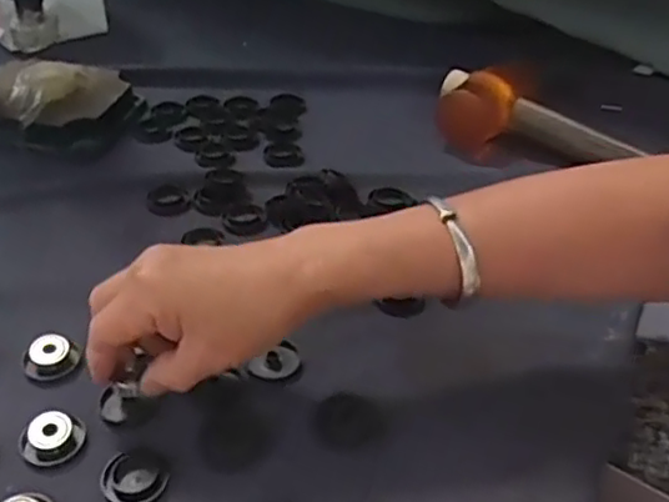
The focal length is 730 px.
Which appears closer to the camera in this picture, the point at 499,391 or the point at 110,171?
the point at 499,391

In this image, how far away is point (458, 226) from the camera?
368 mm

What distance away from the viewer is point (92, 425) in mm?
397

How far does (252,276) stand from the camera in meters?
0.352

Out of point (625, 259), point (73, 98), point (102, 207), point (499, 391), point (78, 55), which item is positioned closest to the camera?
point (625, 259)

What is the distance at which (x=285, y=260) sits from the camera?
1.176ft

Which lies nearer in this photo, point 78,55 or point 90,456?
point 90,456

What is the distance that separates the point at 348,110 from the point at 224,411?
1.241ft

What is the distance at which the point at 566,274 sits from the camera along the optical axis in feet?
1.250

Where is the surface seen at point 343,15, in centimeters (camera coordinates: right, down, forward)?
(1.2, -30.7, 95.1)

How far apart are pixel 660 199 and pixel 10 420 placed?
0.359m

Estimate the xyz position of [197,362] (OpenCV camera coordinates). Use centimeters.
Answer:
(-6.7, 5.5, 35.5)

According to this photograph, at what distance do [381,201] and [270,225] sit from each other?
87 mm

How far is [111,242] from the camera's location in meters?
0.526

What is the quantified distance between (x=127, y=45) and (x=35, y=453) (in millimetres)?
592

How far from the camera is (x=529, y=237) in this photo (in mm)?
374

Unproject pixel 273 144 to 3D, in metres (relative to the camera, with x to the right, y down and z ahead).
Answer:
(-0.054, -0.095, 0.643)

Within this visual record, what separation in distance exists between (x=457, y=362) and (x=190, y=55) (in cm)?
53.2

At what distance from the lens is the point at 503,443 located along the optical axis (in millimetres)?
408

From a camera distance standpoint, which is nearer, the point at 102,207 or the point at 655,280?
the point at 655,280

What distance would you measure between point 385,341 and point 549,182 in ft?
0.438

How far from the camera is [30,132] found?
60.7cm

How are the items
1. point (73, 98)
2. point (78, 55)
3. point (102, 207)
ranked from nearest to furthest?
point (102, 207), point (73, 98), point (78, 55)
